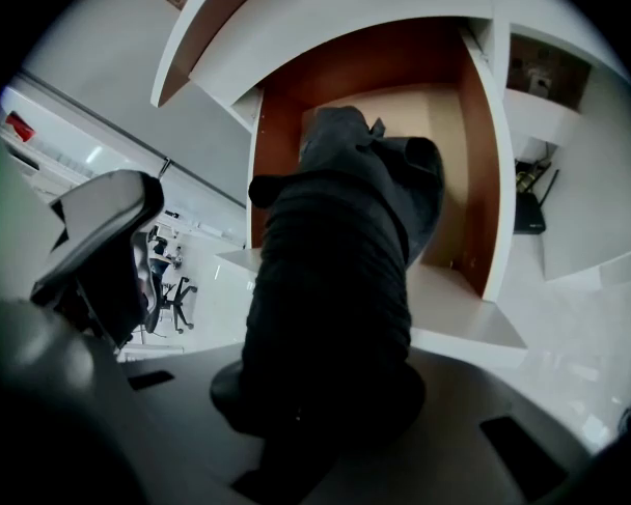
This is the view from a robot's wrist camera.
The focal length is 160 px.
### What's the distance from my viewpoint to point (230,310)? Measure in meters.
1.078m

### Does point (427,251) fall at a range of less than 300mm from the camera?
yep

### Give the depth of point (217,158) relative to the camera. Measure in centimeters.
41.8cm

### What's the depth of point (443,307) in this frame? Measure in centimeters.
8.0cm

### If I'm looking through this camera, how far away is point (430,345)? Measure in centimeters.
6.0cm

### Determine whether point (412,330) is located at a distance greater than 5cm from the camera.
yep

